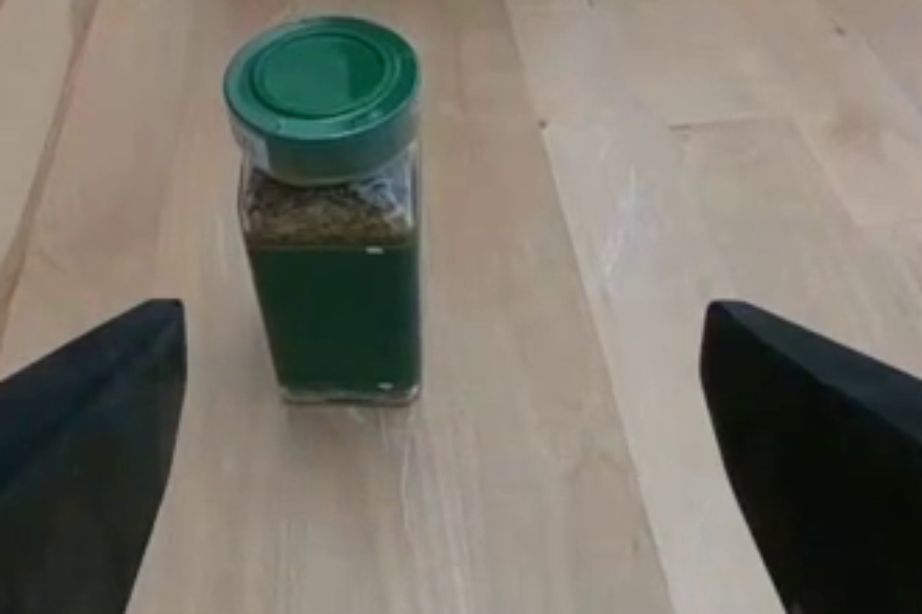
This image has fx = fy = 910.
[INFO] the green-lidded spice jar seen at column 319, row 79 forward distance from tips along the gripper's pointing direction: 0.102 meters
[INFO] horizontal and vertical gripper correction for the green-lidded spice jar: left 0.019 meters, up 0.006 meters
